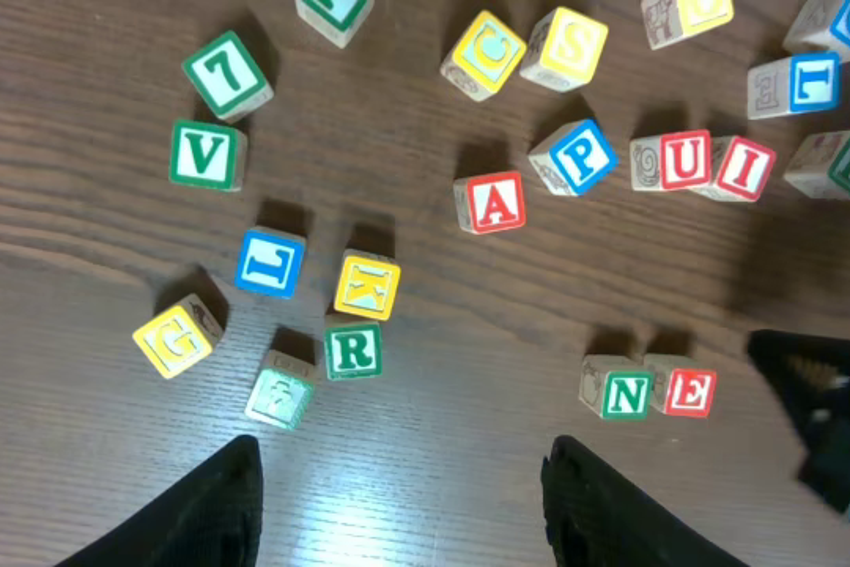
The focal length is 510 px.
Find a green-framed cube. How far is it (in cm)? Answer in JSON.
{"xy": [225, 76], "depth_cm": 24.3}
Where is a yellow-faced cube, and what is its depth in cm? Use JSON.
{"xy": [569, 37], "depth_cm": 25.9}
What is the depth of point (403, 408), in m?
0.319
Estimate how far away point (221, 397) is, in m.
0.303
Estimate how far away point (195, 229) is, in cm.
28.3
